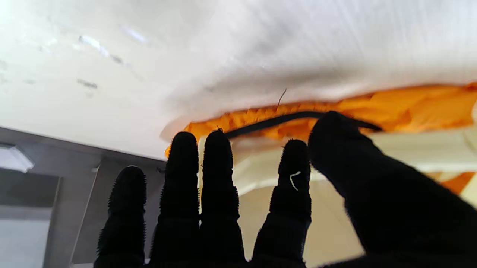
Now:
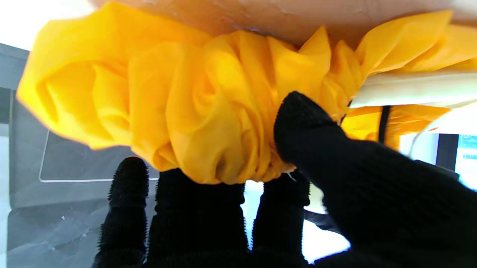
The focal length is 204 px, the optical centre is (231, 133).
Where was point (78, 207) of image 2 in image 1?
out of view
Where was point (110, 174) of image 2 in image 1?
hidden
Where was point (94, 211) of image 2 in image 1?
out of view
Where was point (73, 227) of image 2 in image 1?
out of view
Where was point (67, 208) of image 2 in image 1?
out of view
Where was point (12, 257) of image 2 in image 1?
out of view
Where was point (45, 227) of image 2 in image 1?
out of view
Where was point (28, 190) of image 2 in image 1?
out of view
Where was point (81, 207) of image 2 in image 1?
out of view
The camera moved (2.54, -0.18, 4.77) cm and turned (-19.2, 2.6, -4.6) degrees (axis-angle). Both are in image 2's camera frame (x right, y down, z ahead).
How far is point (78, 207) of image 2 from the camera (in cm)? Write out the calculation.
Match in image 1: out of view, so can't triangulate
Estimated depth ≈ 40.8 cm
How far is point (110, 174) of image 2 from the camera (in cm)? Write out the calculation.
Match in image 1: hidden, so can't triangulate
Estimated depth ≈ 44.8 cm
